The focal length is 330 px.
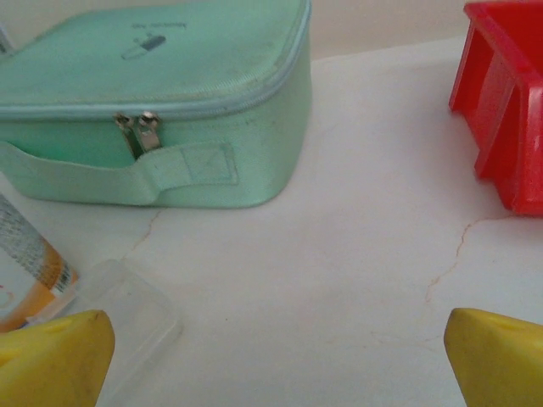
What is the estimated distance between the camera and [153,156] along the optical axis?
20.8 cm

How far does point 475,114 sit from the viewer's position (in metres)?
0.262

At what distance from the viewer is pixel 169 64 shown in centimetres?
22.7

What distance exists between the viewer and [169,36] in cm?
27.0

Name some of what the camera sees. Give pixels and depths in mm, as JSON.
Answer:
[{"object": "orange-capped bottle", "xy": [25, 271], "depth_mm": 171}, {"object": "mint-green zipped box", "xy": [170, 102], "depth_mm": 187}]

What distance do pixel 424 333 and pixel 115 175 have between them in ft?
0.641

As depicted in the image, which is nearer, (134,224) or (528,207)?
(528,207)

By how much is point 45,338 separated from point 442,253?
0.193m

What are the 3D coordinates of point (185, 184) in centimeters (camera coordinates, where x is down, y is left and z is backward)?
(-1.3, 5.9, -22.7)

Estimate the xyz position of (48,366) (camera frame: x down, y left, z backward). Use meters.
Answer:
(0.035, 0.047, -0.070)

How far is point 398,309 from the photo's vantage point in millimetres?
174

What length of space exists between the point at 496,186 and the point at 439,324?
0.112m

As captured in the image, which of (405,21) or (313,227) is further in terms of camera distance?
(405,21)

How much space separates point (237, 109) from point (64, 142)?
0.124m

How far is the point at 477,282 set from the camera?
179 mm

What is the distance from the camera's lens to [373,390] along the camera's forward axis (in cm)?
14.9

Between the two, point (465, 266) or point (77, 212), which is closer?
point (465, 266)

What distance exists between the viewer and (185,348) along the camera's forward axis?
0.571 ft
